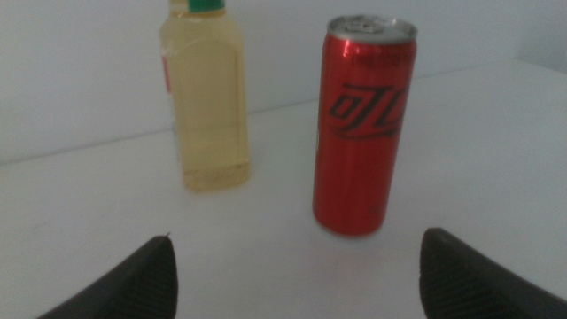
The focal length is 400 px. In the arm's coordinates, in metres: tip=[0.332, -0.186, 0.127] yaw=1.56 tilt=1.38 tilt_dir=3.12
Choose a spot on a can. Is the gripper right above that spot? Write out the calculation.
Can: pixel (363, 124)
Where the gripper would land: below the picture
Offset right in the picture ≈ 0.048 m
Offset up in the picture ≈ 0.138 m
Picture right, in the arm's axes = (cos(yaw), sin(yaw)) = (cos(1.56), sin(1.56)) = (0.011, 1.000)
Picture up, in the arm's axes = (-sin(yaw), cos(yaw)) = (-1.000, 0.011)
Move = offset right × picture right + offset up × picture up = 0.048 × (0.011, 1.000) + 0.138 × (-1.000, 0.011) = (-0.137, 0.050) m
Target = tip + move = (0.332, -0.186) + (-0.137, 0.050) = (0.195, -0.136) m
Length of the move = √((-0.137)² + 0.050²) = 0.146 m
Lined up (within 0.02 m)? 0.146 ≥ 0.02, so no
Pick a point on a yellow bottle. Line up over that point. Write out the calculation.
Yellow bottle: pixel (205, 97)
Where the gripper would land: below the picture
Offset right in the picture ≈ -0.060 m
Offset up in the picture ≈ 0.197 m
Picture right, in the arm's axes = (cos(yaw), sin(yaw)) = (cos(1.56), sin(1.56)) = (0.011, 1.000)
Picture up, in the arm's axes = (-sin(yaw), cos(yaw)) = (-1.000, 0.011)
Move = offset right × picture right + offset up × picture up = -0.060 × (0.011, 1.000) + 0.197 × (-1.000, 0.011) = (-0.198, -0.058) m
Target = tip + move = (0.332, -0.186) + (-0.198, -0.058) = (0.134, -0.244) m
Length of the move = √((-0.198)² + (-0.058)²) = 0.206 m
Lined up before the move (within 0.02 m)? 0.206 ≥ 0.02, so no
